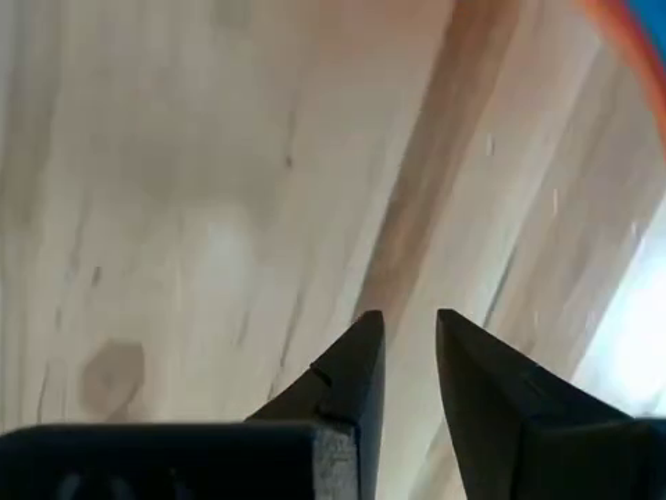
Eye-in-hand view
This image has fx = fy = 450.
### the camera and point column 491, row 99 more than 8 cm apart? Answer yes or no.
yes

### the camera and point column 21, row 406 more than 25 cm apart? Answer yes or no.
no

### the camera and point column 264, row 140 more than 7.1 cm apart? Answer yes or no.
yes

